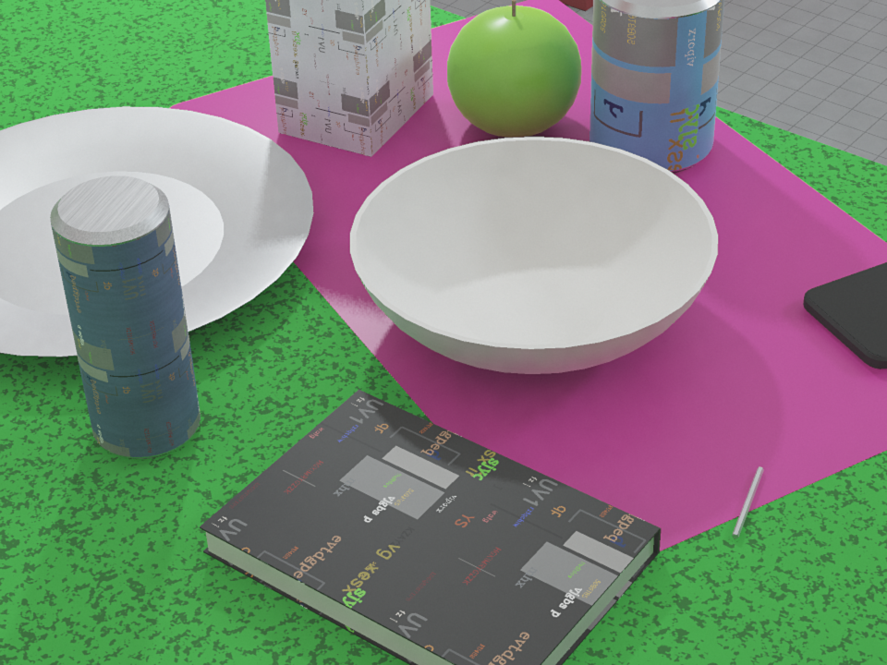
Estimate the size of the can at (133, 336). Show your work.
Real span: about 13.9 cm
Edge pixels: (102, 178), (158, 456)
Span in the image = sqrt((158 - 102)^2 + (456 - 178)^2) = 284 px
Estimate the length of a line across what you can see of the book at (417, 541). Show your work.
Real span: about 17.2 cm
Edge pixels: (264, 471), (596, 624)
Span in the image = sqrt((596 - 264)^2 + (624 - 471)^2) = 366 px
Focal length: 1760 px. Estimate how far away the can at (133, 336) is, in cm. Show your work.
Depth = focal length * real span / span in the image = 1760 * 13.9 / 284 = 86.1 cm
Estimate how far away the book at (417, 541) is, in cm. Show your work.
Depth = focal length * real span / span in the image = 1760 * 17.2 / 366 = 82.7 cm
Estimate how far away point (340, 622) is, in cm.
76.5
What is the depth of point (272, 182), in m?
1.018
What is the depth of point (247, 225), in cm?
99.3
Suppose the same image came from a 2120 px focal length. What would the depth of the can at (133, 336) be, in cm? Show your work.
Depth = focal length * real span / span in the image = 2120 * 13.9 / 284 = 103.8 cm
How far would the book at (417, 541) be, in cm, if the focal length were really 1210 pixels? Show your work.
Depth = focal length * real span / span in the image = 1210 * 17.2 / 366 = 56.9 cm
